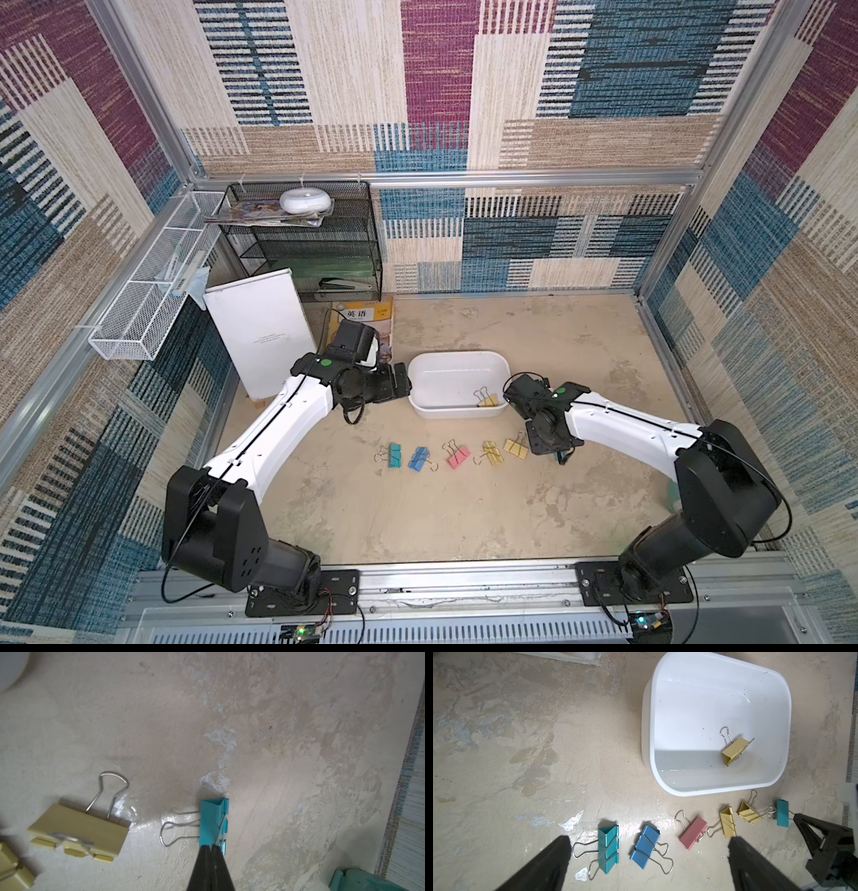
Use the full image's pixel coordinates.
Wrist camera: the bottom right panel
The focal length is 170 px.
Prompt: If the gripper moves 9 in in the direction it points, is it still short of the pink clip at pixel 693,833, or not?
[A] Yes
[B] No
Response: [B] No

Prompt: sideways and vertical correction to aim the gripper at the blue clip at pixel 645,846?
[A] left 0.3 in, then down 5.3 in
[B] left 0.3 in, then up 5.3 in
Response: [A] left 0.3 in, then down 5.3 in

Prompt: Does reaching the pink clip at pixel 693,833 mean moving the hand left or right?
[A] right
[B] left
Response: [A] right

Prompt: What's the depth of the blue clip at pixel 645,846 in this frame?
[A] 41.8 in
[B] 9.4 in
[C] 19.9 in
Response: [B] 9.4 in

